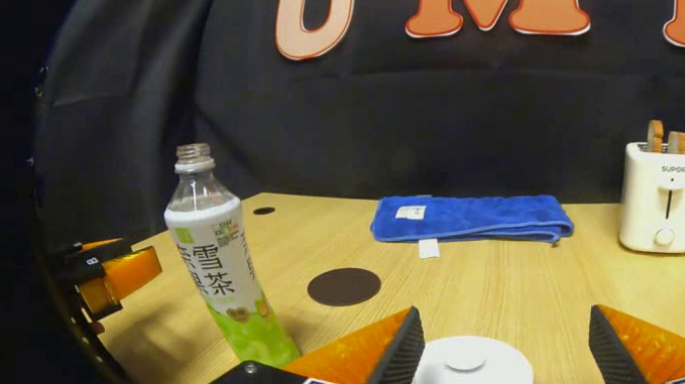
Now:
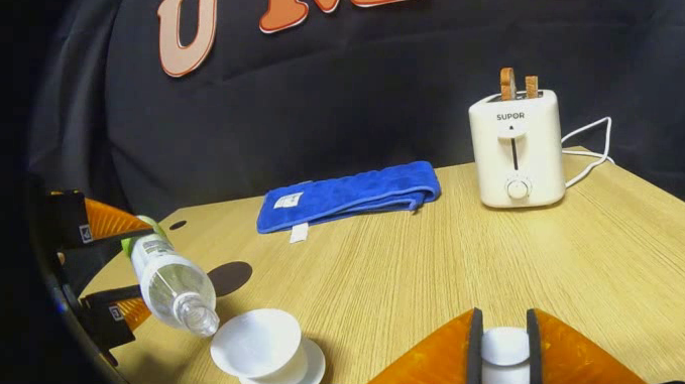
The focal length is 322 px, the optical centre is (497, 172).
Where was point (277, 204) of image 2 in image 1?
[399, 213]
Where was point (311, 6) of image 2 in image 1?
[466, 20]
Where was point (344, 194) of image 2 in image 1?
[478, 216]
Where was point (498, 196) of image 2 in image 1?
[643, 240]
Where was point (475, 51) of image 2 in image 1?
[618, 97]
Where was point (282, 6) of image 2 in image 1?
[434, 13]
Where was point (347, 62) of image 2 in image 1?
[496, 85]
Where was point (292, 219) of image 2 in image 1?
[418, 232]
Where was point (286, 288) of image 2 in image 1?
[433, 307]
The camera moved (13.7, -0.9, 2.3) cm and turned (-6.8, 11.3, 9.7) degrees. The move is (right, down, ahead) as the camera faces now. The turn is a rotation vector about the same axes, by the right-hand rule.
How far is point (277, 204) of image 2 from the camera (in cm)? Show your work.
Same point in image 1: (399, 213)
Lens distortion: too large to triangulate
Estimated depth ≈ 50.1 cm
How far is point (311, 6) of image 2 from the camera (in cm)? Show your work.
Same point in image 1: (466, 20)
Lens distortion: too large to triangulate
Estimated depth ≈ 48.0 cm
